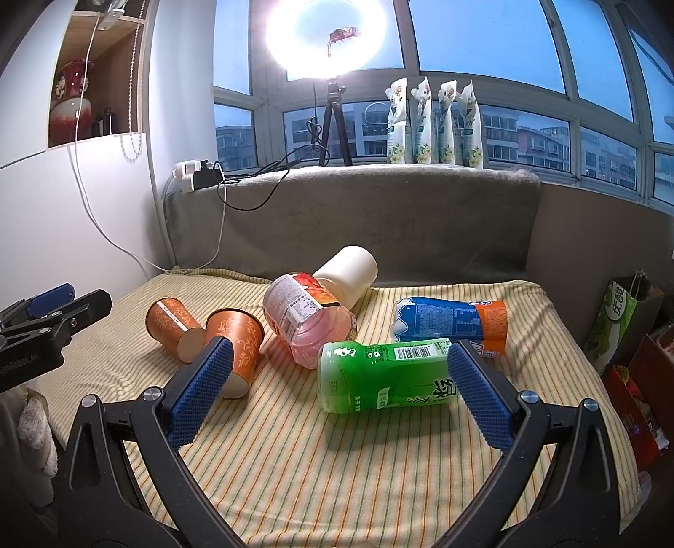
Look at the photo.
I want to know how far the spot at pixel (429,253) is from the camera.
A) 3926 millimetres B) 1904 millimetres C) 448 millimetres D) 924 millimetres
C) 448 millimetres
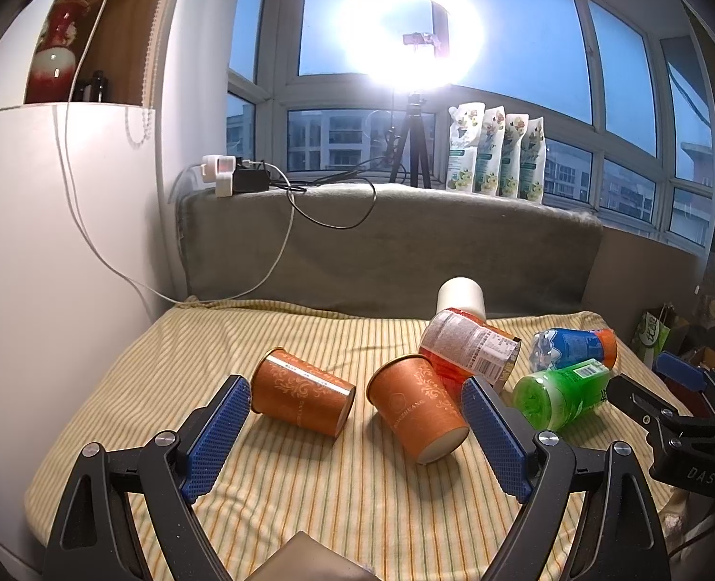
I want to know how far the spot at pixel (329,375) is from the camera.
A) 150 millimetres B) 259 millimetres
B) 259 millimetres
